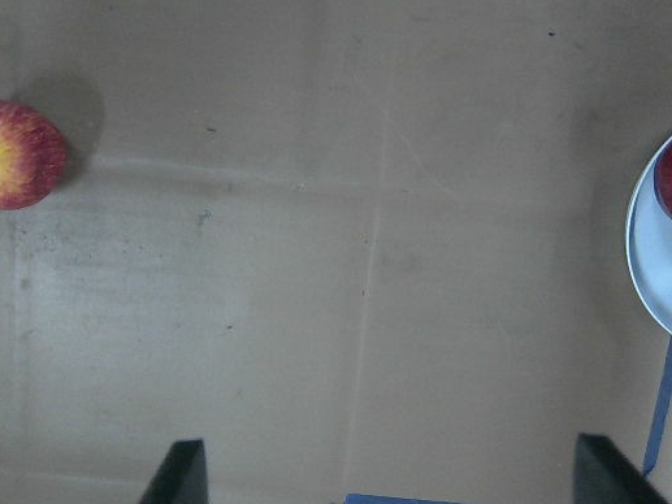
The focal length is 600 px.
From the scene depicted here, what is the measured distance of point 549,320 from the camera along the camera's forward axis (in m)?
0.442

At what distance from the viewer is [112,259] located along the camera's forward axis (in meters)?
0.434

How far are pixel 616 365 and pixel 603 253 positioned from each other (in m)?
0.086

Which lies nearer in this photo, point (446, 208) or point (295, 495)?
point (446, 208)

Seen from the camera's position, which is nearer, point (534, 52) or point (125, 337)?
point (534, 52)

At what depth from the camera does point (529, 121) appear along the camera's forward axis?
41.5 centimetres

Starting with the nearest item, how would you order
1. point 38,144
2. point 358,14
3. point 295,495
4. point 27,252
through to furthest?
1. point 38,144
2. point 358,14
3. point 27,252
4. point 295,495

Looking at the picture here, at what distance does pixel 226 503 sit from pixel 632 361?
32.4 centimetres

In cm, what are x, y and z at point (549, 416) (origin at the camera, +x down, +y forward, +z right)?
(12.4, 45.7, 16.0)

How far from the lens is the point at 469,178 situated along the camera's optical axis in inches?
16.63

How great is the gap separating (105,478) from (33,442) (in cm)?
6.1

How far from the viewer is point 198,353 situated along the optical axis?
0.448m

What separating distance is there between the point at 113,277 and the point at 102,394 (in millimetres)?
90

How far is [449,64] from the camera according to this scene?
407mm

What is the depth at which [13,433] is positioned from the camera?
0.459 metres

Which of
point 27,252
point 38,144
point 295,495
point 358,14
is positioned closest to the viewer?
point 38,144

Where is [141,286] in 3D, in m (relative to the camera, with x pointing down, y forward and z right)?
(0.025, 0.438, -0.140)

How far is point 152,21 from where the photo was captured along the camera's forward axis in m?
0.403

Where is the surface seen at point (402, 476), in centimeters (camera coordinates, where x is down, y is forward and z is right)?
(17.1, 46.6, 5.1)

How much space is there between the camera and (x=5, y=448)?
0.462m

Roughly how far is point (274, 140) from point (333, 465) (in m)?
0.247

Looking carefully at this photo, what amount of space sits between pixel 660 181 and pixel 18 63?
1.424ft

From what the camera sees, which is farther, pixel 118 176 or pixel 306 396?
pixel 306 396
